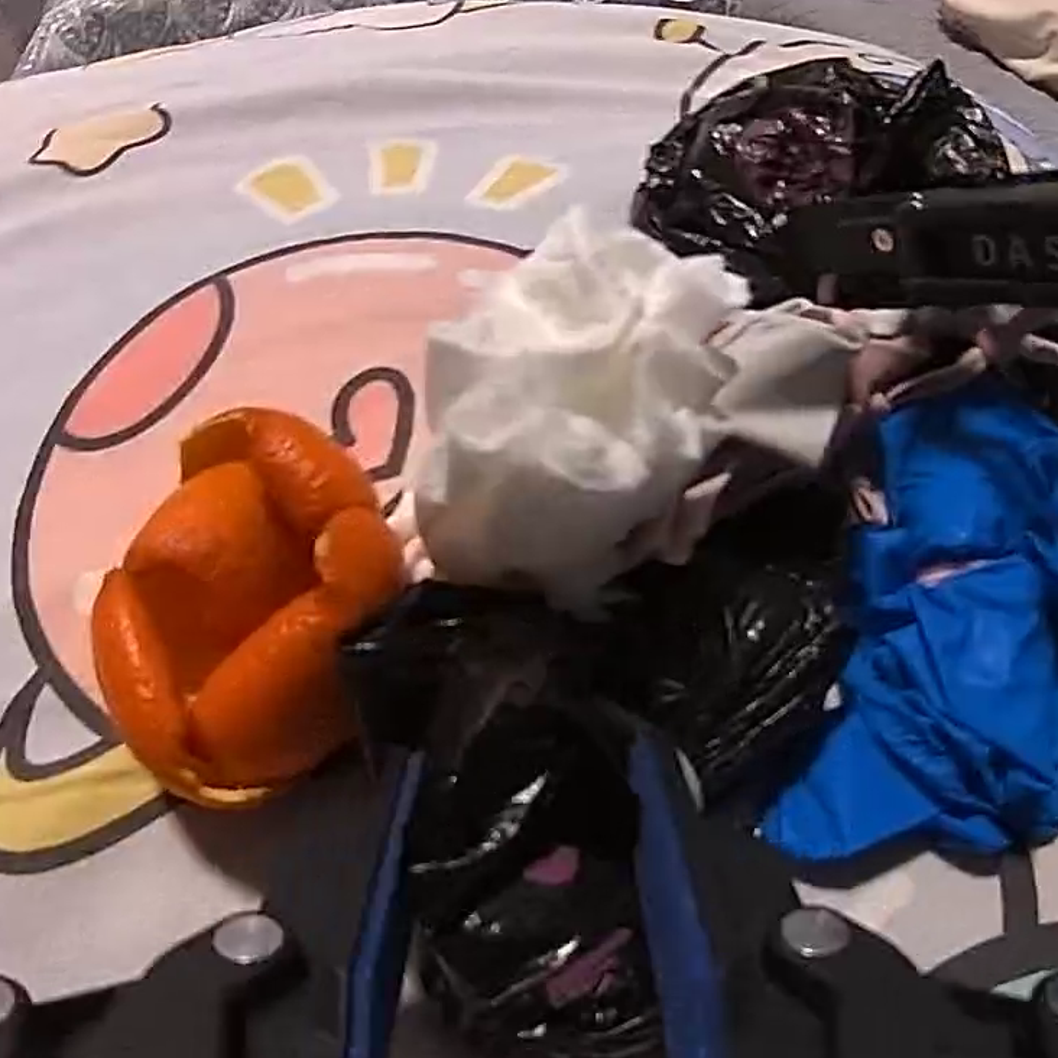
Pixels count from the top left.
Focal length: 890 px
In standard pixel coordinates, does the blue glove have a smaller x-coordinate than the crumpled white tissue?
no
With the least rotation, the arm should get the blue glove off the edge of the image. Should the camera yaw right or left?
left
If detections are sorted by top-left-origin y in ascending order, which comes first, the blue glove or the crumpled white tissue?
the crumpled white tissue
